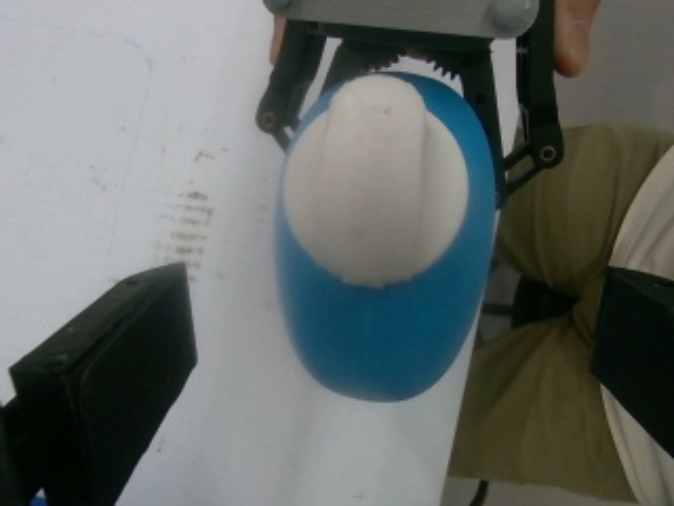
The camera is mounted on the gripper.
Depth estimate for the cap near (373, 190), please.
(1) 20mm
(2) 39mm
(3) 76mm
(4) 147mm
3
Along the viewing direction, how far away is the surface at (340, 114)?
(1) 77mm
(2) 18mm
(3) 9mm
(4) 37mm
1
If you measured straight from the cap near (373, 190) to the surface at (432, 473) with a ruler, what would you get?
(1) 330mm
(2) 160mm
1
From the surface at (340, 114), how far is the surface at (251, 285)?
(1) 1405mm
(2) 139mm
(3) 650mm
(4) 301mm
4
